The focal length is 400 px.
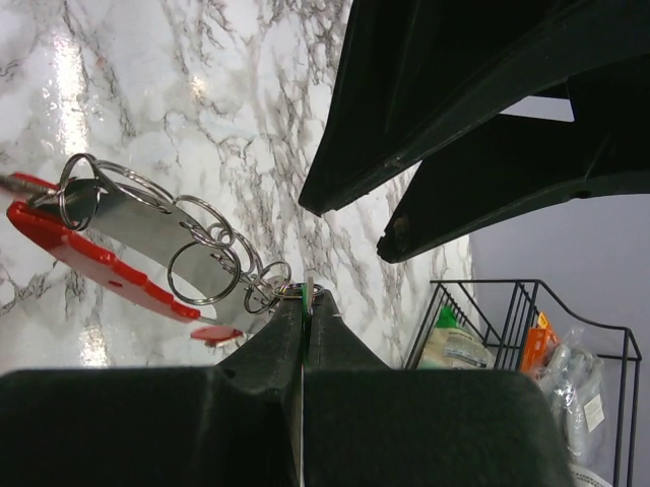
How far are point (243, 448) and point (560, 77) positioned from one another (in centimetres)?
10.6

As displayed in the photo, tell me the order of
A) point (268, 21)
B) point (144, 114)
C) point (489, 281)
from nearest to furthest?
1. point (144, 114)
2. point (268, 21)
3. point (489, 281)

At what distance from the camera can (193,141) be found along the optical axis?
0.412 m

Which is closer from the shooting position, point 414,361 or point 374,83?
point 374,83

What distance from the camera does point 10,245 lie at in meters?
0.304

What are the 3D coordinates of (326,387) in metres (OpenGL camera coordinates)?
(0.000, -0.012, -0.033)

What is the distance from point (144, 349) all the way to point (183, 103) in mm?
246

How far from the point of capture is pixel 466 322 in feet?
2.294

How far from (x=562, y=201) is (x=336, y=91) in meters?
0.097

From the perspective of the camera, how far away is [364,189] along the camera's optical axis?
0.417 ft

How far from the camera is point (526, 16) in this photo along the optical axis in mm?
93

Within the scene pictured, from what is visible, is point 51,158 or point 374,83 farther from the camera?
point 51,158

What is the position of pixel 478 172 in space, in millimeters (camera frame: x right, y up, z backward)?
(62, 30, -162)

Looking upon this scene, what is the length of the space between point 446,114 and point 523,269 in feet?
2.179

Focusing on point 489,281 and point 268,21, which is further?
point 489,281

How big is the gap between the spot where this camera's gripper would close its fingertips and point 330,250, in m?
0.371

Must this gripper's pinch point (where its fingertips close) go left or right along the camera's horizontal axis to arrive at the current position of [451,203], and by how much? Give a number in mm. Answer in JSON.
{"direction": "right", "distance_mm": 57}

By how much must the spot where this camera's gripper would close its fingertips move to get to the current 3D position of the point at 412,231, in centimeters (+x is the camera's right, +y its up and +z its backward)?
(4.3, 2.6, -2.2)

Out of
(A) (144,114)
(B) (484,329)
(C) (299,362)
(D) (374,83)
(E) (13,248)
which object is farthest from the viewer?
(B) (484,329)

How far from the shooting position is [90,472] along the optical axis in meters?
0.029

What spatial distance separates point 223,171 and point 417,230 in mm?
310

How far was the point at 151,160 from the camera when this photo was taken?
0.382 meters

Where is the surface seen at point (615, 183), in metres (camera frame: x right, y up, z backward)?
(0.102, 0.022, -0.140)

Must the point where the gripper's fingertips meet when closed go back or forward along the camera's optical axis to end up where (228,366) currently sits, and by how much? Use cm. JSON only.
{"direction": "back", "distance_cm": 7.0}

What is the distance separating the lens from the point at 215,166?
1.396 ft

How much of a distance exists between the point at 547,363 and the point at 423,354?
0.164 meters

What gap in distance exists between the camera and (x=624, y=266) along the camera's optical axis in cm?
58.2
